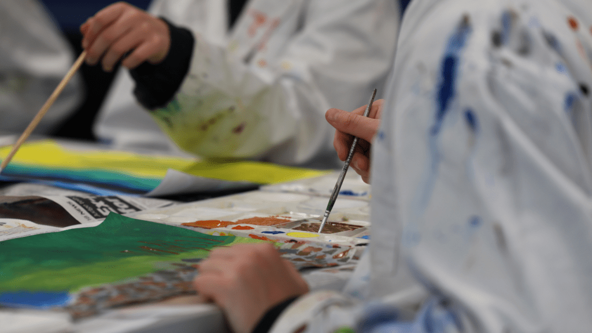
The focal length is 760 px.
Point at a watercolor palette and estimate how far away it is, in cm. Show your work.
Position in the image: (277, 215)
Endpoints: (129, 215), (367, 215)
Apparent span = 367 - 129 = 238 px
Physical span ≈ 27.0 cm
Depth = focal length × physical span / apparent span = 760 × 27.0 / 238 = 86.2 cm
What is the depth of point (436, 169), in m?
0.576
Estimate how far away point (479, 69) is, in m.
0.571
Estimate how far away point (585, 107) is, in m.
0.577
